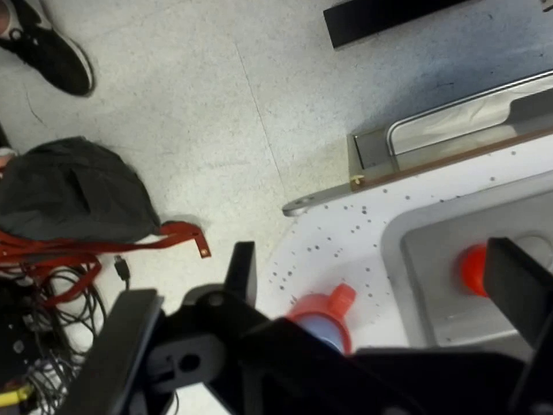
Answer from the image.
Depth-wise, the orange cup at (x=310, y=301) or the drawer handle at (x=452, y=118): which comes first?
orange cup

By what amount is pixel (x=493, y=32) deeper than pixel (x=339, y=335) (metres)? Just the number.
0.455

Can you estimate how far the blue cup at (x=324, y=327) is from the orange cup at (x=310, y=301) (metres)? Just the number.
0.030

